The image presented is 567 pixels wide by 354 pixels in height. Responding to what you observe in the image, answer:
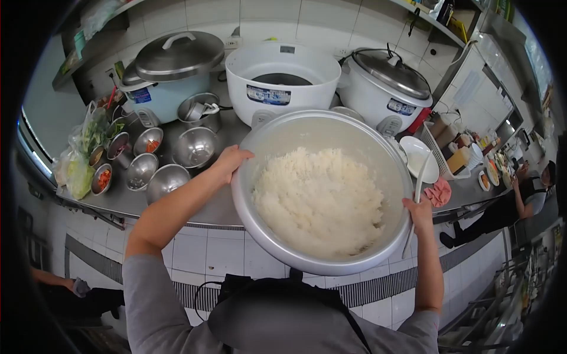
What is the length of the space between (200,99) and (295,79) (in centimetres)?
42.8

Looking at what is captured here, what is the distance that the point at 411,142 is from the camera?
27.83 inches

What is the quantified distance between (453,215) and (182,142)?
2.608 metres

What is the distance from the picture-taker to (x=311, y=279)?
47.28 inches

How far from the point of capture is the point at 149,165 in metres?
0.518

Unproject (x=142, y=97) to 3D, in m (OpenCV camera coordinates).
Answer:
(-0.583, -0.301, 0.472)

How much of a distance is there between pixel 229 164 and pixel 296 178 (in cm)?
24.9

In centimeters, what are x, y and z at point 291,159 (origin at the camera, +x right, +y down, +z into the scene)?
(-0.3, -5.0, 59.0)

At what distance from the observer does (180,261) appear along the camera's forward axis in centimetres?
109.8

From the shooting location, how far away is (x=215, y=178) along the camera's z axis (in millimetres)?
327

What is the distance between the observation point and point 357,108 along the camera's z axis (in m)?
0.716

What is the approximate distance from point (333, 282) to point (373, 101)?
126.2 cm

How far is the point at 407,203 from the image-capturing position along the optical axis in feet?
1.213

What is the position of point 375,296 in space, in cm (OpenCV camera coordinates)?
(71.4, 104.6, 117.7)

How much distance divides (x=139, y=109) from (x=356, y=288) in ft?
5.900

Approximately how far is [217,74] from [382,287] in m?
2.007

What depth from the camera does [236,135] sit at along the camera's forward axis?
789 mm

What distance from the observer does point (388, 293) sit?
1190 mm
